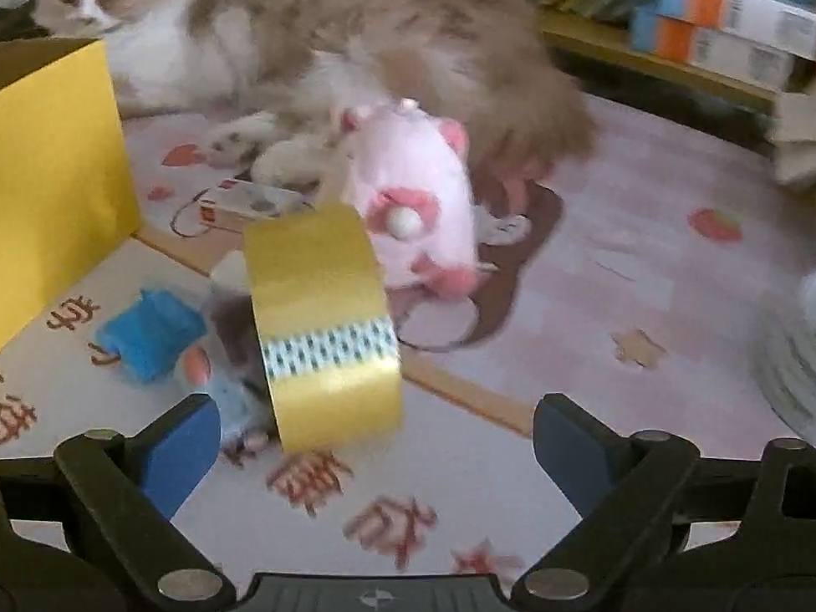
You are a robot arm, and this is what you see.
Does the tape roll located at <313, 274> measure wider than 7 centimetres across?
No
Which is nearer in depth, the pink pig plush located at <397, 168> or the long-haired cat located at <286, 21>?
The pink pig plush
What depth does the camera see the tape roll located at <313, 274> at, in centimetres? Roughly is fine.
~20 centimetres
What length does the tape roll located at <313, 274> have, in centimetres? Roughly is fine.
~8 centimetres
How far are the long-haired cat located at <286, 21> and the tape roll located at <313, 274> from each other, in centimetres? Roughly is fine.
~30 centimetres
